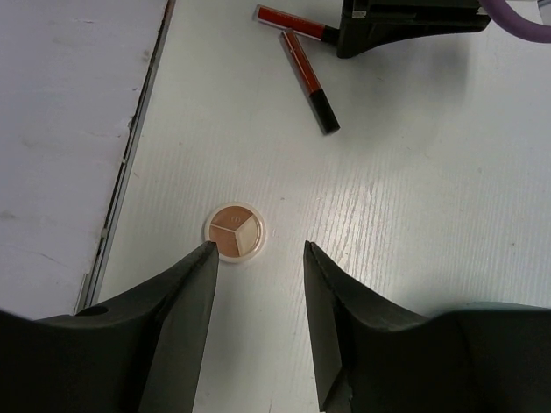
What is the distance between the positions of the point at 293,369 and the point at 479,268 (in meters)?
0.181

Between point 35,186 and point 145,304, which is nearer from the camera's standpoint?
point 145,304

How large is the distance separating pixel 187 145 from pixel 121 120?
0.061 metres

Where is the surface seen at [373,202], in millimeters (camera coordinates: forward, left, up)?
(300, -86, 3)

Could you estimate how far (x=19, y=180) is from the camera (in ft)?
0.941

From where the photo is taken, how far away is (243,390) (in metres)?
0.271

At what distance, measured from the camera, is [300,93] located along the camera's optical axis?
1.027 ft

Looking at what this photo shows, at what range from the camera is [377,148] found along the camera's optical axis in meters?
0.308

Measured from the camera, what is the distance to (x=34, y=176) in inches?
11.33

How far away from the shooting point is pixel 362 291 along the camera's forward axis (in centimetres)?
9.2

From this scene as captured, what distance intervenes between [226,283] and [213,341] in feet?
0.155

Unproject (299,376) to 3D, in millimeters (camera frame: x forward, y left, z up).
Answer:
(275, -19, -138)

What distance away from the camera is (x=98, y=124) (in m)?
0.297

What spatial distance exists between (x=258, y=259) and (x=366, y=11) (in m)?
0.200

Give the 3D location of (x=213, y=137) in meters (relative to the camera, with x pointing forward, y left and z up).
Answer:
(0.303, 0.055, 0.061)

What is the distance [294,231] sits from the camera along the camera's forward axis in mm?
293

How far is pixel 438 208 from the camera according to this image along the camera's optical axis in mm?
302

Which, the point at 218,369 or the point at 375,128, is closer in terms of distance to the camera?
the point at 218,369

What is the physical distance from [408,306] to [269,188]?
155 millimetres

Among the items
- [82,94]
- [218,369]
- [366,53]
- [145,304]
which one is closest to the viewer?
[145,304]

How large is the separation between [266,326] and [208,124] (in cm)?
18.0

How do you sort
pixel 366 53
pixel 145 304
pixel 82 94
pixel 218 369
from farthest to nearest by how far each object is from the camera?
pixel 366 53 > pixel 82 94 > pixel 218 369 > pixel 145 304

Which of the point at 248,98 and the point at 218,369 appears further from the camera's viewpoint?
the point at 248,98
